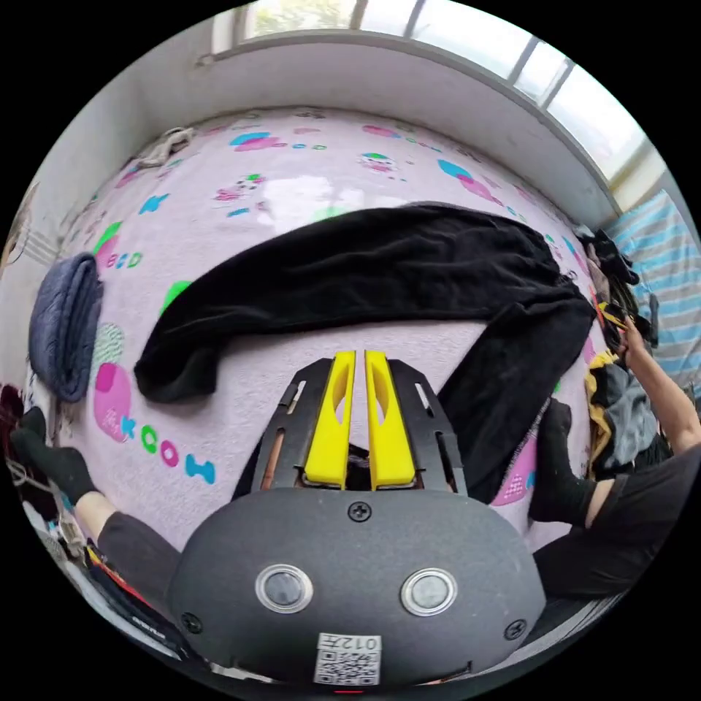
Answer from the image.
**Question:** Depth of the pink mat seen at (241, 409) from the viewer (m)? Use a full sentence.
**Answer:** The estimated depth of the pink mat seen at (241, 409) from the camera is 0.206 m.

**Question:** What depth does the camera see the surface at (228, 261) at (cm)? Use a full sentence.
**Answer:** The camera is separated from the surface at (228, 261) by 21.8 cm.

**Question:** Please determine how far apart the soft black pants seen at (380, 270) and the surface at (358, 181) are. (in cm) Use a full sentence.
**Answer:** Measured point to point, the soft black pants seen at (380, 270) and the surface at (358, 181) are 25.8 cm apart.

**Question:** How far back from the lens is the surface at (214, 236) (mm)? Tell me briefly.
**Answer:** The surface at (214, 236) is at a depth of 256 mm.

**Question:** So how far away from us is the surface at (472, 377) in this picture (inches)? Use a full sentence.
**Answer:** The camera is separated from the surface at (472, 377) by 9.6 in.

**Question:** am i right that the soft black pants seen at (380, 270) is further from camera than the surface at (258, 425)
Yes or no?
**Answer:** Yes

